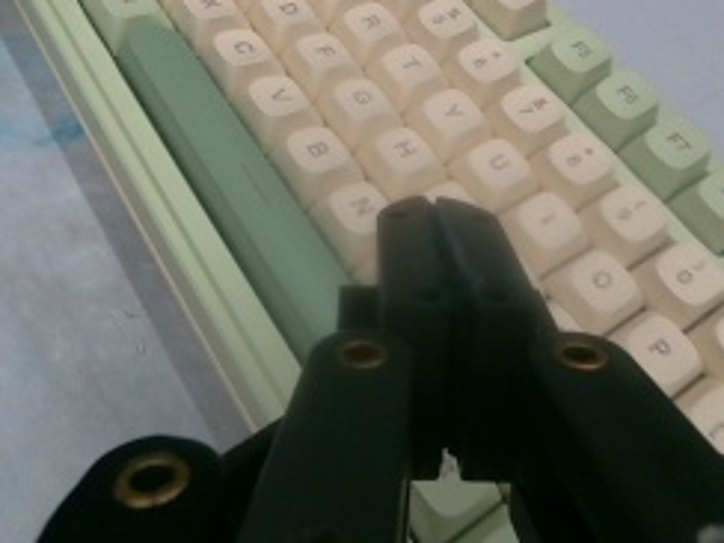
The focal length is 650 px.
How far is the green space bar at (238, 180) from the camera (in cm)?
14.6
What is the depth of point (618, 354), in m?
0.072
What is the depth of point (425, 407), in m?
0.080
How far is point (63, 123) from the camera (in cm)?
17.9
